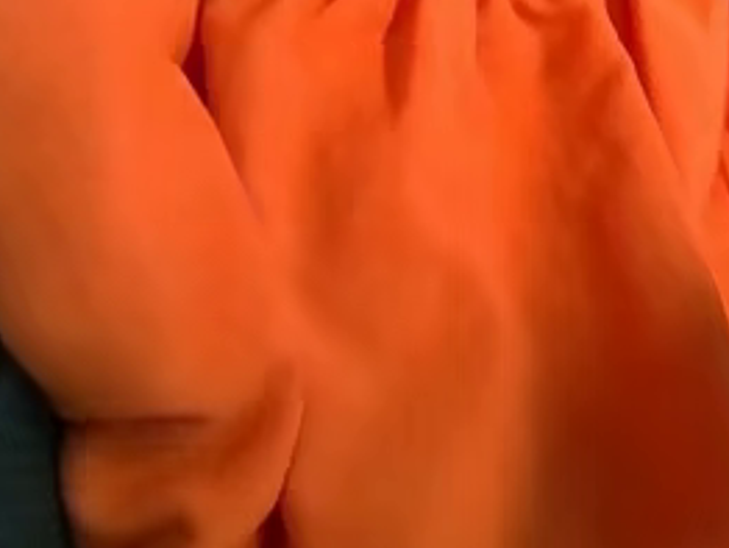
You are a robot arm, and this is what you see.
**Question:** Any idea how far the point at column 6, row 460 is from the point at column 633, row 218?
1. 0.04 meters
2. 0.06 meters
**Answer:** 2

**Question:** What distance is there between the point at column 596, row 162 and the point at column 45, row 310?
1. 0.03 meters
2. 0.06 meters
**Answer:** 2

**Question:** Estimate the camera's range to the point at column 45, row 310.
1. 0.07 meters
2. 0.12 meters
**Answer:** 1

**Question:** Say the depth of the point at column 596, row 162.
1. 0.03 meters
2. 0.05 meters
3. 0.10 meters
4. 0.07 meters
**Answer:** 3

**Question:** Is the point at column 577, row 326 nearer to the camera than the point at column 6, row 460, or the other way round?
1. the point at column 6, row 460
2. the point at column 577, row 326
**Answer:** 1

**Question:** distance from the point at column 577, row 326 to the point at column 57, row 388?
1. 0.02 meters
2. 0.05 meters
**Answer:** 2

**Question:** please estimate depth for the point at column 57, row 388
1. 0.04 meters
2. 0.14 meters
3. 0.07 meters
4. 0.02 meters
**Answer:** 3

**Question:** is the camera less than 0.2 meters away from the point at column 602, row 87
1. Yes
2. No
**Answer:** 1

